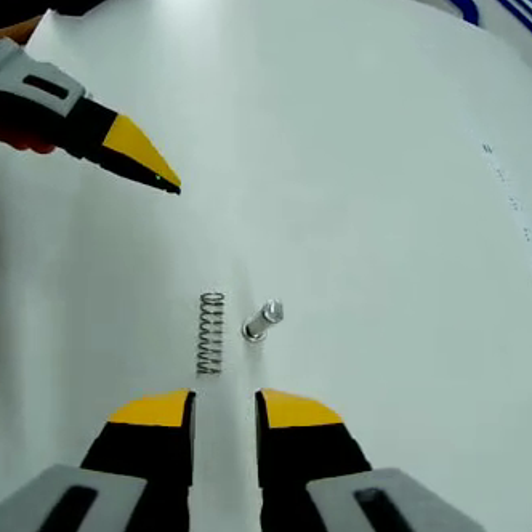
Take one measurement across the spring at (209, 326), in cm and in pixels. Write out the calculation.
Physical span ≈ 5.4 cm
Edge pixels: (208, 374), (211, 292)
Span in the image = √((211 − 208)² + (374 − 292)²) = 82 px
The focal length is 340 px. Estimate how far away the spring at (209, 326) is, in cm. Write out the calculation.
Distance = focal length × physical span ÷ span in the image = 340 × 5.4 ÷ 82 = 22.4 cm
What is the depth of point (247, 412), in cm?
19.1
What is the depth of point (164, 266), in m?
0.229
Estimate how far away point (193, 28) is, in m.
0.368
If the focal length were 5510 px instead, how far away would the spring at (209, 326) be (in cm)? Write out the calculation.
Distance = focal length × physical span ÷ span in the image = 5510 × 5.4 ÷ 82 = 362.9 cm
